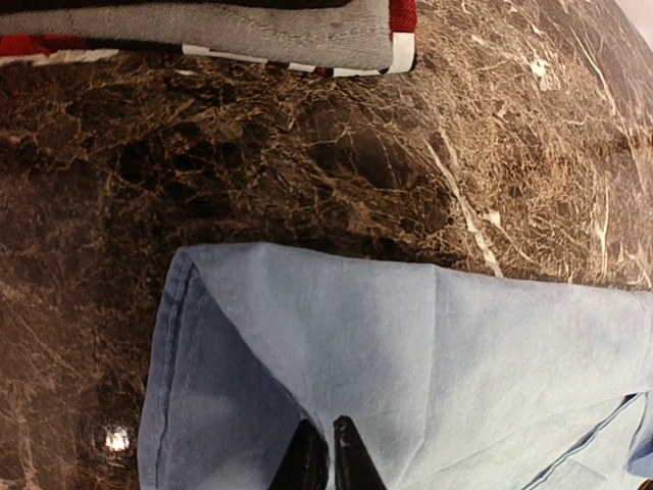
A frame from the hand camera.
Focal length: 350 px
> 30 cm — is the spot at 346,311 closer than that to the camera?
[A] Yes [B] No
[A] Yes
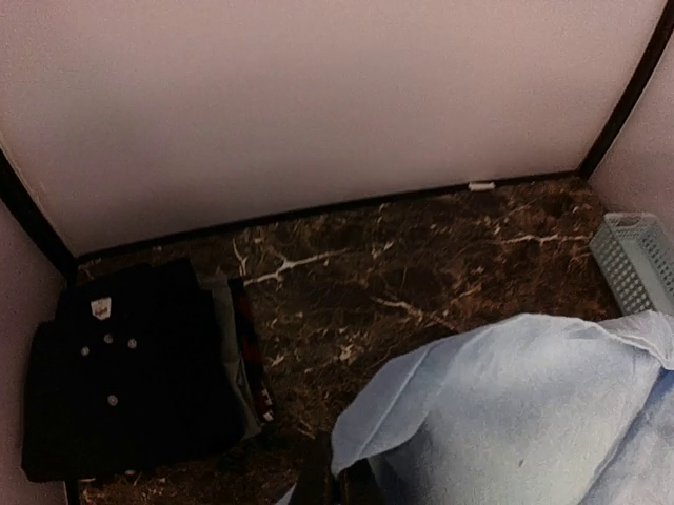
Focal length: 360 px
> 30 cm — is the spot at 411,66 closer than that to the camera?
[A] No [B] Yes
[A] No
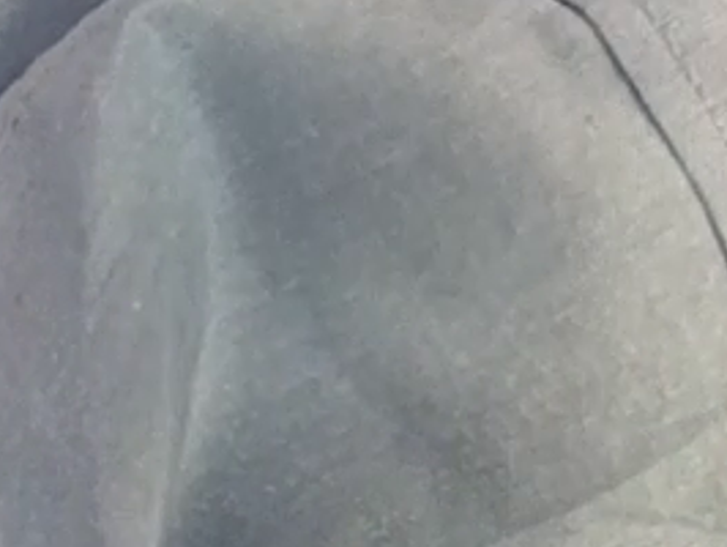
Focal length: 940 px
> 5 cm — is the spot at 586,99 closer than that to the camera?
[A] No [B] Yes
[A] No
